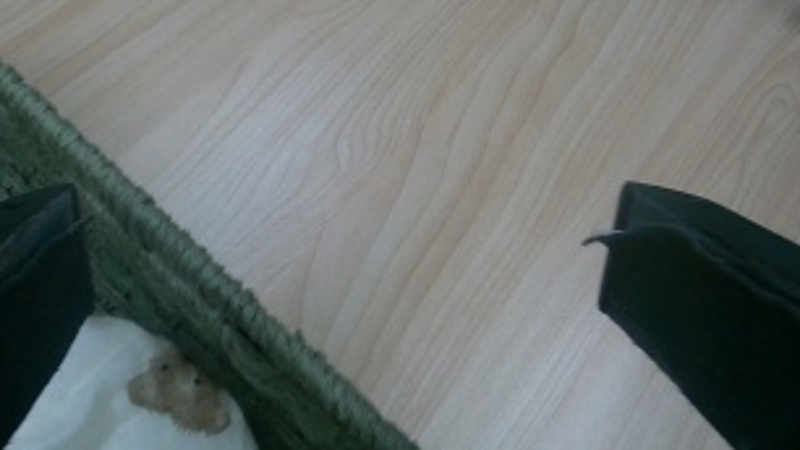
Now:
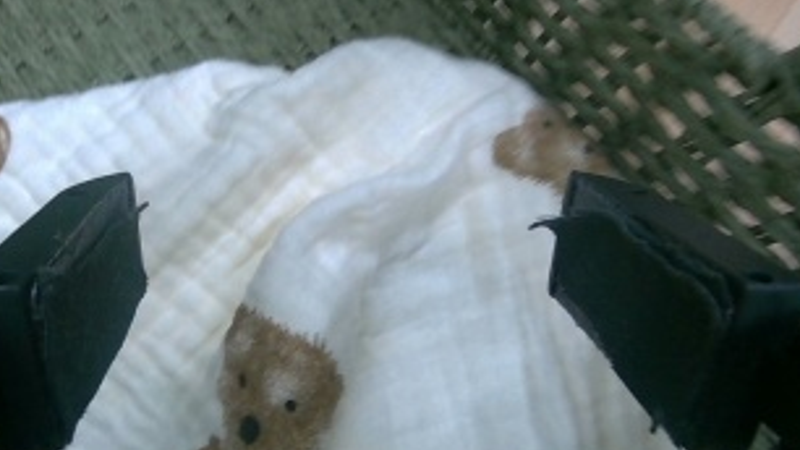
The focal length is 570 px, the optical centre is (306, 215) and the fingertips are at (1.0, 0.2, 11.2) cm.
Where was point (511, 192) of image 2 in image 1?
[146, 422]
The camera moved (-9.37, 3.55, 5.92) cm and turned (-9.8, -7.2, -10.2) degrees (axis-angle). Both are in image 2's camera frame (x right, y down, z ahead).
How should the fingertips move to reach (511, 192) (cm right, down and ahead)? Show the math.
In image 1: (146, 422)
Lens distortion: small
Corrected for the turn = (146, 422) rotated by (9.8, 7.2, 10.2) degrees = (203, 290)
Parallax in x = 203 − 511 = -308 px
Pixels from centre = 203 − 306 = -103 px
Depth = (focal length × move right − pixels from centre × move ahead) / parallax = (570 × (-9.37) − (-103) × 5.92) / (-308) = (-5340.9 − (-609.76)) / (-308) = -4731.14 / (-308) = 15.4 cm
Right of the camera = (x − centre x) × depth / focal length = (511 − 306) × 15.4 / 570 = 5.5 cm
Down from the camera = (y − centre y) × depth / focal length = (192 − 215) × 15.4 / 570 = -0.6 cm
Offset = (right, down, depth) − fingertips = (5.5, -0.6, 15.4) − (1.0, 0.2, 11.2) = (4.5, -0.8, 4.2) cm
Between the fingers? no
